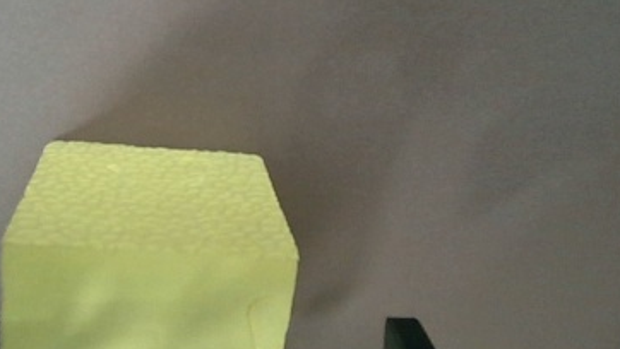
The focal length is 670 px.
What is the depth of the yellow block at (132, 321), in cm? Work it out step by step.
Real span ≈ 5.6 cm
Edge pixels: (3, 319), (287, 325)
Span in pixels = √((287 − 3)² + (325 − 319)²) = 284 px
Distance = focal length × real span / span in pixels = 670 × 5.6 / 284 = 13.2 cm
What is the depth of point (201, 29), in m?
0.177
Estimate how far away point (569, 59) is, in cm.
18.9
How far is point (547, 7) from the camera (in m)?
0.185
